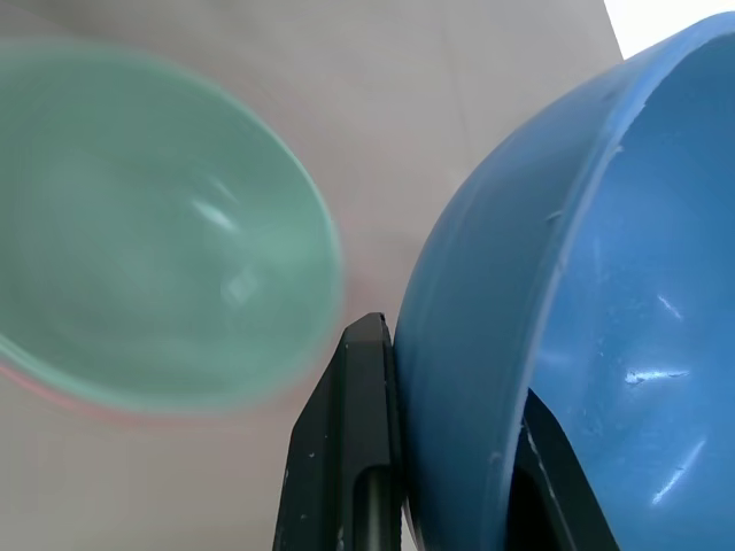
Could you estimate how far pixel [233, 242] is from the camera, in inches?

Roughly 8.6 in from the viewpoint.

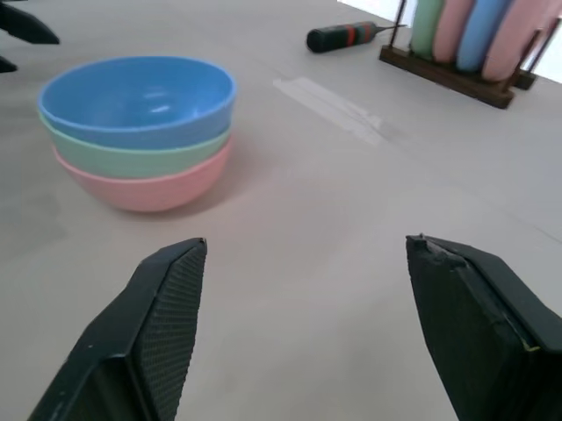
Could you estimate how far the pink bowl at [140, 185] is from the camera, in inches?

Roughly 9.2 in from the viewpoint.

